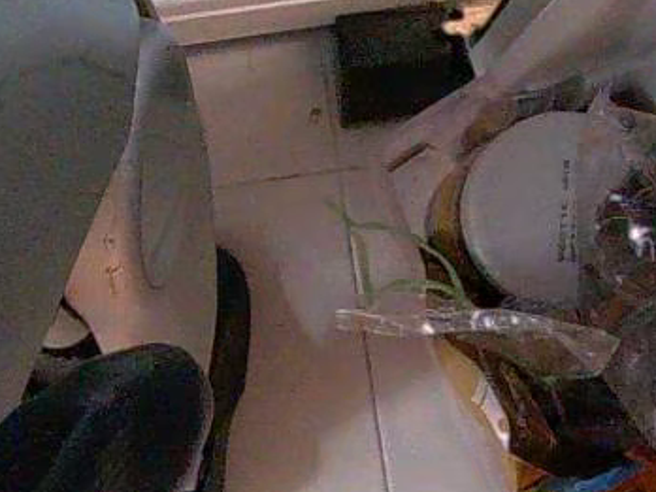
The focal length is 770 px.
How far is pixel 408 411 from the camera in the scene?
1.790 feet

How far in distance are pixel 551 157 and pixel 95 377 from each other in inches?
11.87

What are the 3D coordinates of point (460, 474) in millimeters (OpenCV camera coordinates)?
(96, 164, 533)

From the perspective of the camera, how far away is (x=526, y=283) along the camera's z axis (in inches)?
13.85

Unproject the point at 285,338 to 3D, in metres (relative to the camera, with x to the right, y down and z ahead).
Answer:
(-0.030, 0.068, 0.559)

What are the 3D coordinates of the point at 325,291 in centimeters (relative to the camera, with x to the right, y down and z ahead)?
(-0.1, 3.4, 56.1)

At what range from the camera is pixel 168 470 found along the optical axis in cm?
9.4

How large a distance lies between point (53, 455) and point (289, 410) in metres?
0.49

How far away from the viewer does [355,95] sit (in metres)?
0.53

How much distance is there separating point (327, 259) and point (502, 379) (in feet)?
0.77

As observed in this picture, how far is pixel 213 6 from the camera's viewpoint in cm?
50.9

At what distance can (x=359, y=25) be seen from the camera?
0.51 meters

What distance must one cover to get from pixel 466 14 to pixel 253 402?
30.4 centimetres

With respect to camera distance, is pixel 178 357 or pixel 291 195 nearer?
pixel 178 357

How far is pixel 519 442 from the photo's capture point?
0.34 meters

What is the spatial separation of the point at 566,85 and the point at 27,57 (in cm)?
29.8

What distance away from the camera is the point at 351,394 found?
21.73 inches

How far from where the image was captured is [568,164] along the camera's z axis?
342 millimetres
